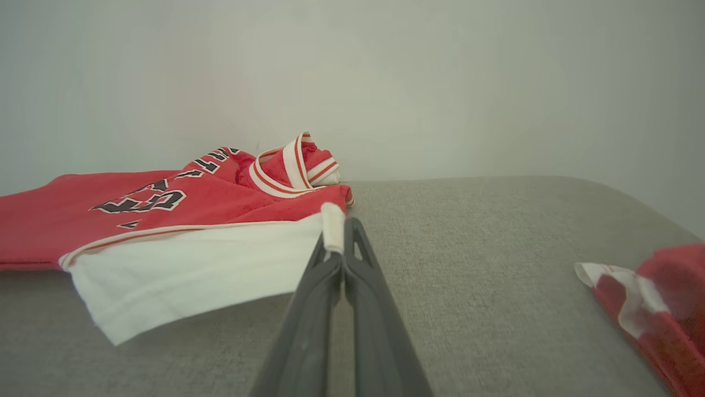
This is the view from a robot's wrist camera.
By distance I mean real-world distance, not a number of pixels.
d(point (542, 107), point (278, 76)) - 16.2 inches
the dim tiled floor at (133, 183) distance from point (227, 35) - can't see any dim tiled floor
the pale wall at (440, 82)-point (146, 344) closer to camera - point (146, 344)
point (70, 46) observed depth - 15.6 inches
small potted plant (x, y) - no small potted plant in view
